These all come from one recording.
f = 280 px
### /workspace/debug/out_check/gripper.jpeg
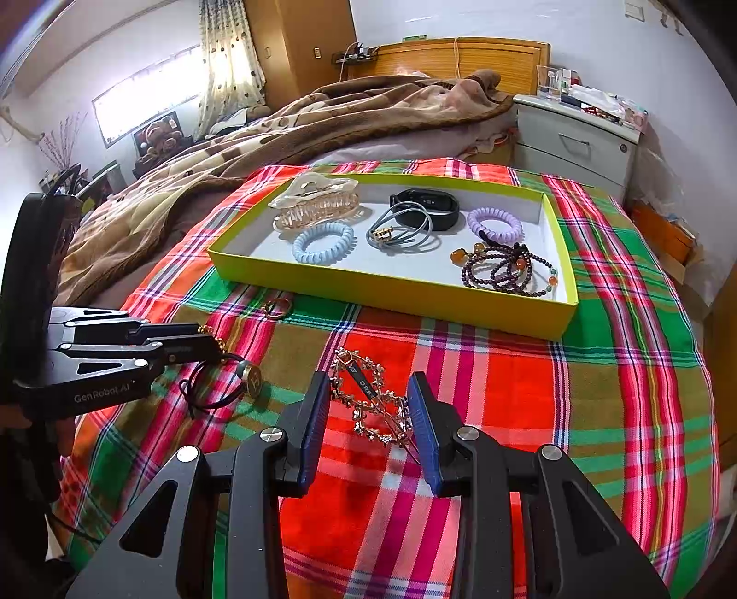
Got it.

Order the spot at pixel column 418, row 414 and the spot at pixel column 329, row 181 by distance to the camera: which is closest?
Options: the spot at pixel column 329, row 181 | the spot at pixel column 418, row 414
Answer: the spot at pixel column 418, row 414
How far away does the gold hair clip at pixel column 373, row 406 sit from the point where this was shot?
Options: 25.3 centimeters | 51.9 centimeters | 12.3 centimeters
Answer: 12.3 centimeters
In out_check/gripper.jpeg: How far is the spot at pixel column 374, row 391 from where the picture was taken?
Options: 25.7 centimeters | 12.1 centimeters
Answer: 12.1 centimeters
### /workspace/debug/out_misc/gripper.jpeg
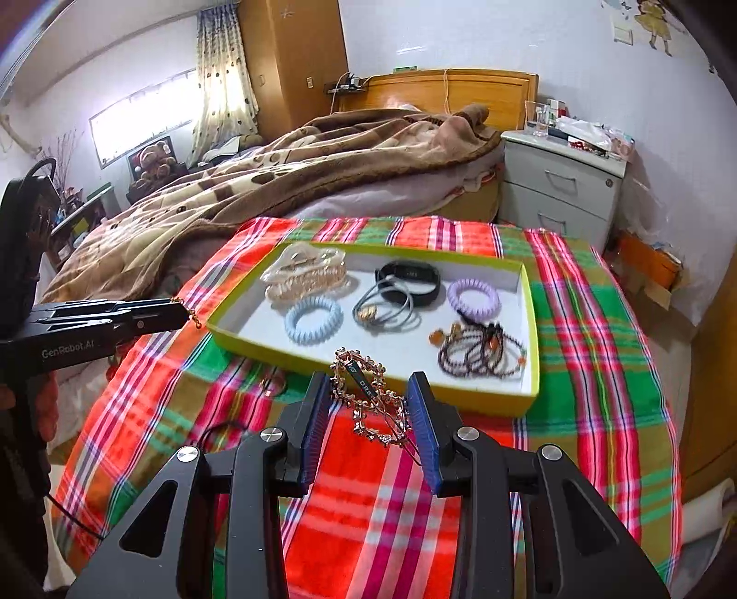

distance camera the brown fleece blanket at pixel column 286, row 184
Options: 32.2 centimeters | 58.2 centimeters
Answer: 58.2 centimeters
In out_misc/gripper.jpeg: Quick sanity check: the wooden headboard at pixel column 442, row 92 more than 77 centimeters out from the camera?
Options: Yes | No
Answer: Yes
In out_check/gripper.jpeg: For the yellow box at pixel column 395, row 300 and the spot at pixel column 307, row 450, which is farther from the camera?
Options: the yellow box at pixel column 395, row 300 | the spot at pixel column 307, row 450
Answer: the yellow box at pixel column 395, row 300
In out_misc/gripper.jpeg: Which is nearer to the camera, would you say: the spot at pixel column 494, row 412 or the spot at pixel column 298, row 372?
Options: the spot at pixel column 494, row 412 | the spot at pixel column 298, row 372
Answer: the spot at pixel column 494, row 412
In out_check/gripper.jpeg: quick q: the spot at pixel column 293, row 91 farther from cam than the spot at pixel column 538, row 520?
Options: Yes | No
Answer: Yes
